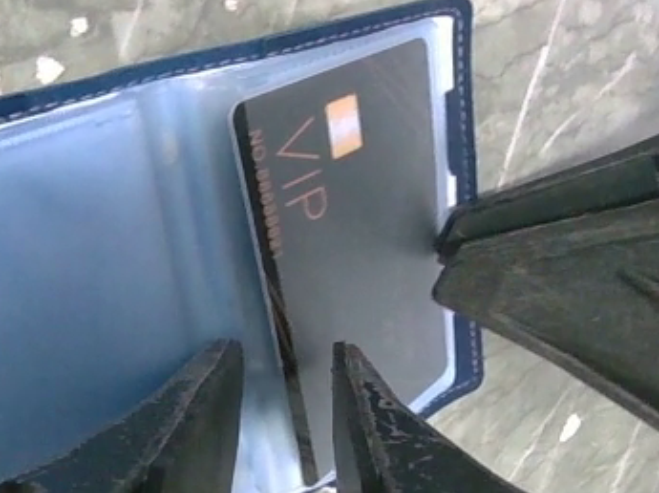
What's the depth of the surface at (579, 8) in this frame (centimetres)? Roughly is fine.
The surface at (579, 8) sits about 20 cm away.

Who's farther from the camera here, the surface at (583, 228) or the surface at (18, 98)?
The surface at (583, 228) is further.

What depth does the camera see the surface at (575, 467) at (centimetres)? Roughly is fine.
Approximately 26 cm.

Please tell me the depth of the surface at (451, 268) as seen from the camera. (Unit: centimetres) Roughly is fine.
The depth is 15 cm.

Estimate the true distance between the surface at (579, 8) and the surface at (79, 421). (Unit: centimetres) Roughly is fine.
About 16 cm apart.

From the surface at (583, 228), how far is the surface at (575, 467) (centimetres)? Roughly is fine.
About 15 cm.

